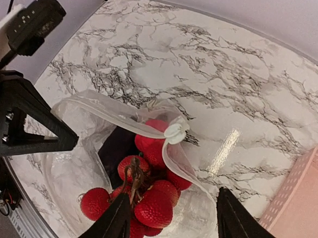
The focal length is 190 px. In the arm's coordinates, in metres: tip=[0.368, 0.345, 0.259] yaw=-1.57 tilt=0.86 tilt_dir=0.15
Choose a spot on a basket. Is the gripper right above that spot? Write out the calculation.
Basket: at (317, 192)
Going straight down, the gripper lands at: (194, 186)
Gap right in the image ≈ 0.252 m
Gap up in the image ≈ -0.047 m
Image right, in the arm's axes = (cos(yaw), sin(yaw)) = (cos(-1.57), sin(-1.57)) = (0.001, -1.000)
Image up, in the arm's axes = (-sin(yaw), cos(yaw)) = (1.000, 0.001)
Move = gap right × image right + gap up × image up = 0.252 × (0.001, -1.000) + (-0.047) × (1.000, 0.001) = (-0.047, -0.252) m
New position = tip + move = (0.368, 0.345) + (-0.047, -0.252) = (0.321, 0.093) m
Length of the move = √((-0.047)² + (-0.252)²) = 0.256 m
Lined up (within 0.02 m)? 0.256 ≥ 0.02, so no
